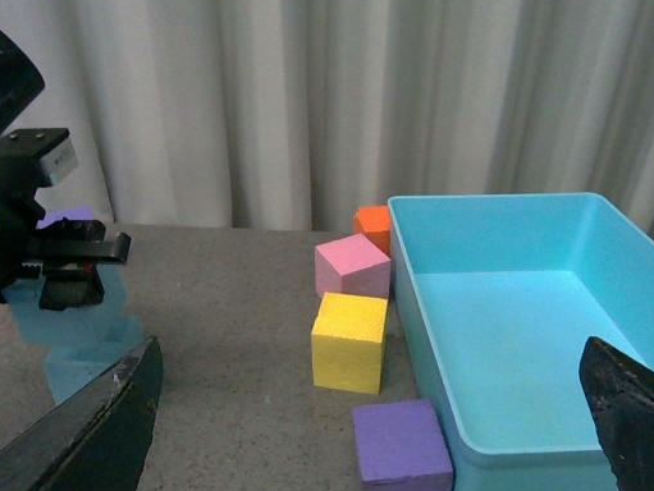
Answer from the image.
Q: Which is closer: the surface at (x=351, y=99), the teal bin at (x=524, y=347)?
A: The teal bin at (x=524, y=347).
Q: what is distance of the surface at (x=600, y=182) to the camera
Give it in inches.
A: Roughly 26.3 in.
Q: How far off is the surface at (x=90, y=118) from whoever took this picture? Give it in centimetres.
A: Roughly 65.1 cm.
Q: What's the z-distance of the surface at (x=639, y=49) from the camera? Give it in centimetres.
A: Roughly 58.0 cm.
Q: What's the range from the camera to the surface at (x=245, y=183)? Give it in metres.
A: Roughly 0.696 m.
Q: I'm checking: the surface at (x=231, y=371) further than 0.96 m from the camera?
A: Nope.
